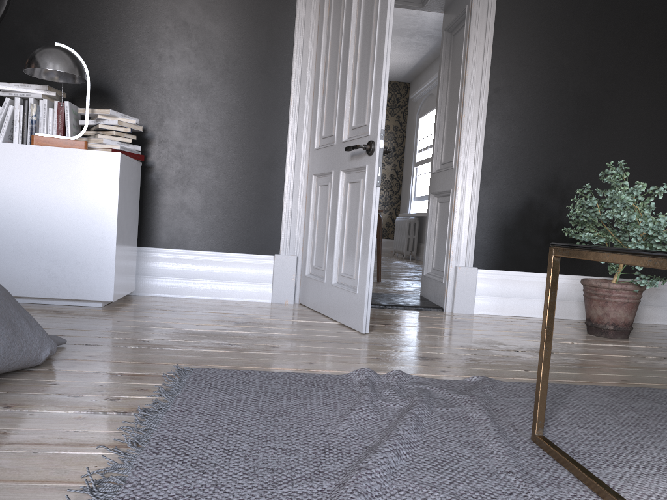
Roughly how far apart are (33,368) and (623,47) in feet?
14.1

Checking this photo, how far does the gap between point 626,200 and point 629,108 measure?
1.23 meters

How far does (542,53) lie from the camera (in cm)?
414

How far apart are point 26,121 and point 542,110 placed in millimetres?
3422

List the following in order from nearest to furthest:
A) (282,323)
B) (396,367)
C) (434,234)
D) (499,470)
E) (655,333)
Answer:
(499,470), (396,367), (282,323), (655,333), (434,234)

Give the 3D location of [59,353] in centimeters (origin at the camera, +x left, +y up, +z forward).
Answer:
(105, -35, 222)

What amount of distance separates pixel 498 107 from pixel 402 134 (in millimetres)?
9247

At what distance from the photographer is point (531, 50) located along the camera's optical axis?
4.12 metres

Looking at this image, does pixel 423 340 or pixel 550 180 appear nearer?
pixel 423 340

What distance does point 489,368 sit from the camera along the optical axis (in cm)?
249

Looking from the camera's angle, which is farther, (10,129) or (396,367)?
(10,129)

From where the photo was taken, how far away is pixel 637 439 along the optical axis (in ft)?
5.57

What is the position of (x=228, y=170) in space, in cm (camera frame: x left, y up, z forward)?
(71, 62, 394)

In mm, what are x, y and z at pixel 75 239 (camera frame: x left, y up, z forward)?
(1438, 121, 3223)

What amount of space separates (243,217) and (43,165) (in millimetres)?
1278

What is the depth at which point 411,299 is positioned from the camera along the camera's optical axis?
4.55 meters

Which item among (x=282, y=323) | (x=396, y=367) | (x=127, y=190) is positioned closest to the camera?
(x=396, y=367)

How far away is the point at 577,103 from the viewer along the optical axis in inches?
165

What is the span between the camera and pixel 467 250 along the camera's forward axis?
13.6ft

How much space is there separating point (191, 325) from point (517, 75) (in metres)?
2.87

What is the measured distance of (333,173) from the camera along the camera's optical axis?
3551mm

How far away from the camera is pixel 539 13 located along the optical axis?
411 cm
